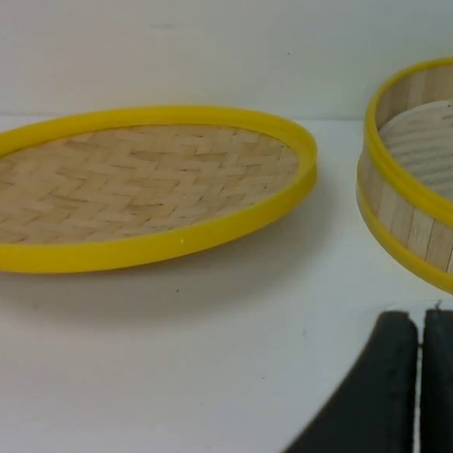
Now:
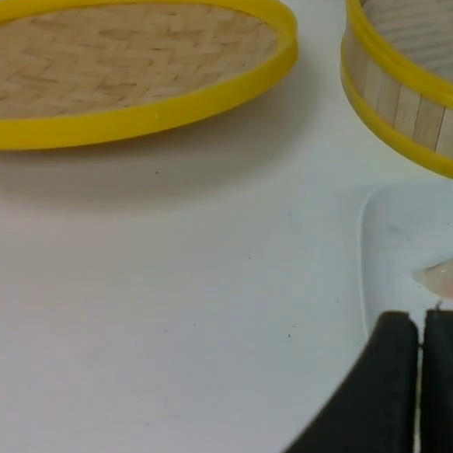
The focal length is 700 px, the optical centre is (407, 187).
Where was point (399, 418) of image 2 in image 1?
on the gripper
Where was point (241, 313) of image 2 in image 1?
[253, 437]
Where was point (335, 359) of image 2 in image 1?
out of view
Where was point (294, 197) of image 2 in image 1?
[309, 317]
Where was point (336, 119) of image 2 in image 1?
[351, 238]
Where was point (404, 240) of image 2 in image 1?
hidden
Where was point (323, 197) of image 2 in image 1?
[337, 317]
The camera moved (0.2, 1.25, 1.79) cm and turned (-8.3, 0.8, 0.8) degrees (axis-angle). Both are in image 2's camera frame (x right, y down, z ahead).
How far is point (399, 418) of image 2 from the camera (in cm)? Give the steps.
Match in image 1: it moves with the camera, so can't triangulate
Depth by eye ≈ 8.2 cm
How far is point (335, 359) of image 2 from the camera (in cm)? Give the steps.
Match in image 1: out of view, so can't triangulate
Depth by eye ≈ 38.1 cm
